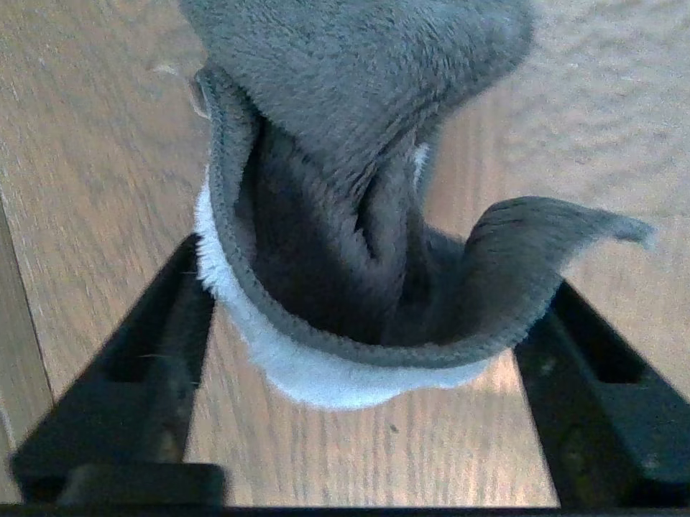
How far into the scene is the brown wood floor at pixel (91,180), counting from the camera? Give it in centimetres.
21.2cm

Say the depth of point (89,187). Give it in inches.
8.4in

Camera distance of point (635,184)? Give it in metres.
0.192m

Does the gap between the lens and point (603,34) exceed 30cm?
No

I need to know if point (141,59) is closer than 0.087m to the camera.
No

